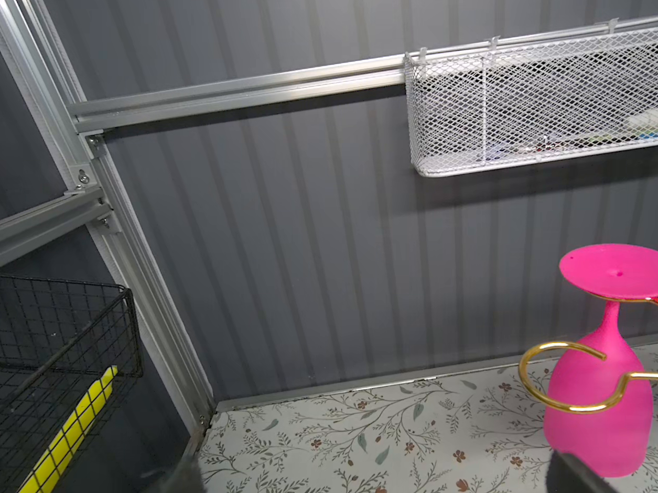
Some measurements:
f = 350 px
How far are the spot at pixel (580, 164) and the spot at pixel (592, 272) from each other? Give it in mm. A rough figure will do. Number only. Answer: 322
How far back from the lens is the spot at pixel (580, 164)? Give it in mm. A rough figure will do. Number only. Answer: 481
For this image, is the spot at pixel (592, 272) less than 100 mm away from the camera? Write 1 for yes and 0 for no. Answer: 0
Looking at this photo, what's the depth of the spot at pixel (639, 298)? Give it in mm. A rough figure will do. Number only. Answer: 206
the spot at pixel (76, 192) vs the spot at pixel (617, 77), which is further away Answer: spot at pixel (76, 192)
